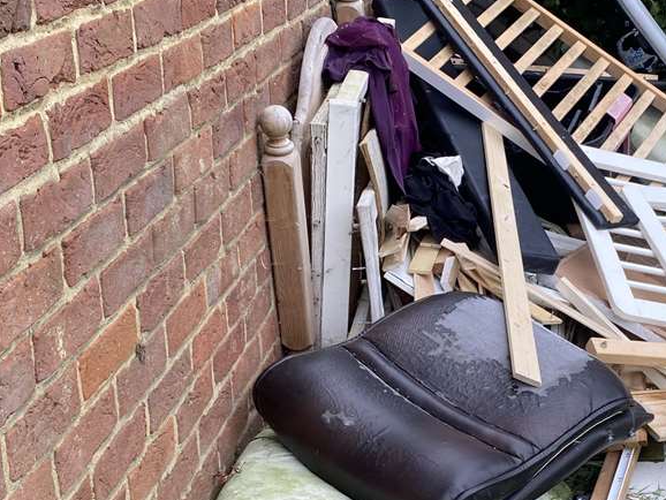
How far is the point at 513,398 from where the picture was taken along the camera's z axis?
263 centimetres

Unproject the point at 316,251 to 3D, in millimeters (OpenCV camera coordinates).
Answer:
(-42, 8, 3107)

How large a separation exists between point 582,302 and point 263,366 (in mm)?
1043

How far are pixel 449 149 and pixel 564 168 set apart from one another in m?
0.41

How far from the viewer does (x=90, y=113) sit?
1850mm

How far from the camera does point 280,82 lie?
10.1 ft

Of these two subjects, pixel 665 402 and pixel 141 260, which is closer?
pixel 141 260

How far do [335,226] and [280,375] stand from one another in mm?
584

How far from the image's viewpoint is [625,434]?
2.76m

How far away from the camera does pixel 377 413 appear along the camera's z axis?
255cm

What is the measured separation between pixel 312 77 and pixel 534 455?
1.31 meters

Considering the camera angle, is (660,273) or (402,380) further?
(660,273)

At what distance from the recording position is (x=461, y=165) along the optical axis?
3.72 metres

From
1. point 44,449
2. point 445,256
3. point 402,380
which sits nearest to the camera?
point 44,449

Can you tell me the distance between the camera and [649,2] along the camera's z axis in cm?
495

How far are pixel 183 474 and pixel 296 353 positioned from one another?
0.76 meters

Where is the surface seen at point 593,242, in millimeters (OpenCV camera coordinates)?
(862, -28, 3542)

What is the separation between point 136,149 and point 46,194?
368mm

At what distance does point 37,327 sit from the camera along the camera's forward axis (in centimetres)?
166

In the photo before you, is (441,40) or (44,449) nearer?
(44,449)

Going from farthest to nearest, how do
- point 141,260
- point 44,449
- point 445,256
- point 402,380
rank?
point 445,256 → point 402,380 → point 141,260 → point 44,449

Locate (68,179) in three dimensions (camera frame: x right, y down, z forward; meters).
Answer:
(-0.40, -0.10, 1.77)

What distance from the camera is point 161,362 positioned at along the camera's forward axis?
7.15ft
